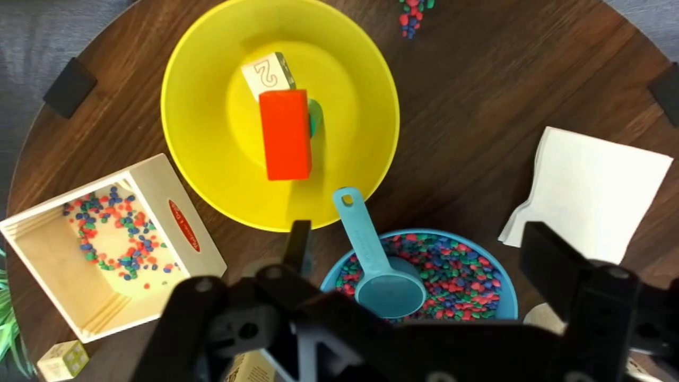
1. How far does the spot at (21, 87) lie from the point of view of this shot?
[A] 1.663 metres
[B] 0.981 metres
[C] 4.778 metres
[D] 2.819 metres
[B] 0.981 metres
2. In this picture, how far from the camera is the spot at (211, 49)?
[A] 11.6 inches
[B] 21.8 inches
[A] 11.6 inches
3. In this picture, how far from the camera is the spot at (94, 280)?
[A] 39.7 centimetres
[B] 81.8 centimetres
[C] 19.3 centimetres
[A] 39.7 centimetres
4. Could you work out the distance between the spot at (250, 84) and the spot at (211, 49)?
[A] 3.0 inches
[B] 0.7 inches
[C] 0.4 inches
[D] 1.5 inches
[D] 1.5 inches
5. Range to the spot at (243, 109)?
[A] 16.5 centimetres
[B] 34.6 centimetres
[B] 34.6 centimetres
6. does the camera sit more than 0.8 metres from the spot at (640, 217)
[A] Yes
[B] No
[B] No
